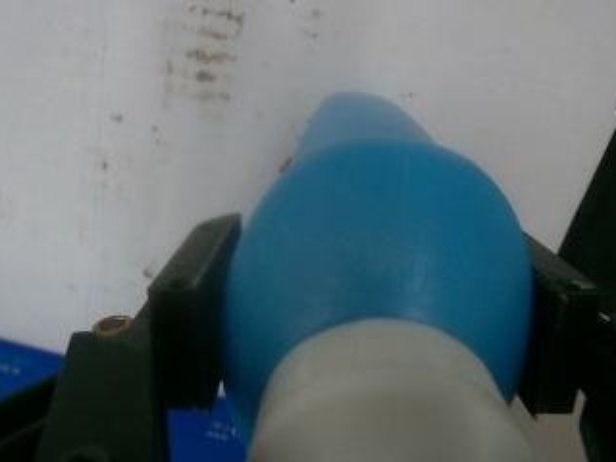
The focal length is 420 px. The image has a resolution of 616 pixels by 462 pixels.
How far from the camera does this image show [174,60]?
242 millimetres

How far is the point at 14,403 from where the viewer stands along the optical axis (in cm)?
6.5

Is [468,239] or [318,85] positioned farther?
[318,85]

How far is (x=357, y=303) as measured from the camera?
6.6cm

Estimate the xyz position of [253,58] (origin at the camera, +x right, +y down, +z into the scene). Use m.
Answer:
(-0.031, -0.099, 0.239)

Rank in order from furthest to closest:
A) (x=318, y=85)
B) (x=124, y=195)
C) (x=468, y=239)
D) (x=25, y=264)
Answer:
(x=25, y=264), (x=124, y=195), (x=318, y=85), (x=468, y=239)

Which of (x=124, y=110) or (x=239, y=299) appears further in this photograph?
(x=124, y=110)

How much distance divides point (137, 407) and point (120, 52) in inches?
9.54

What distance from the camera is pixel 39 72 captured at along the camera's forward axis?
24.9cm

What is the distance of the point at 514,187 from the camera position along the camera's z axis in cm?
25.5

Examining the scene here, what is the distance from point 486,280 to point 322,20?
204 millimetres

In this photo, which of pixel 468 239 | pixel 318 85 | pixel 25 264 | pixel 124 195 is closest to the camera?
pixel 468 239

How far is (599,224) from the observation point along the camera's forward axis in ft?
1.216

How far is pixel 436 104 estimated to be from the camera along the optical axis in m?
0.242

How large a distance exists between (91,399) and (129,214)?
23.8cm

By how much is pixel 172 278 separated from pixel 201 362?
16 millimetres

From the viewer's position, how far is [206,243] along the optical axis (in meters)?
0.088

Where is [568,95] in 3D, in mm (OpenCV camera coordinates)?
(149, -78, 236)

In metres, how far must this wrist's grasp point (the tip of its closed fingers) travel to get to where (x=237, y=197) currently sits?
0.165

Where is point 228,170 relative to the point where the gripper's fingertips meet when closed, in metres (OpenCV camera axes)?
(-0.060, -0.045, 0.148)

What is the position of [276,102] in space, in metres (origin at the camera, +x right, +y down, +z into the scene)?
(-0.019, -0.075, 0.247)

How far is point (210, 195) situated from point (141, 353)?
0.687 ft

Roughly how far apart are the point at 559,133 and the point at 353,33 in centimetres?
13.4

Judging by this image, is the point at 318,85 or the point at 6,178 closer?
the point at 318,85

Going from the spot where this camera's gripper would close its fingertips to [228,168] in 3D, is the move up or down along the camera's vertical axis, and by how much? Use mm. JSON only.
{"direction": "up", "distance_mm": 46}

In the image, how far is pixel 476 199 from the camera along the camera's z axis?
0.077m

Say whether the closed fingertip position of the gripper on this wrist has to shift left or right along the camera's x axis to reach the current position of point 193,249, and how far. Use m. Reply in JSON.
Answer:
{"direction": "left", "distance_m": 0.034}
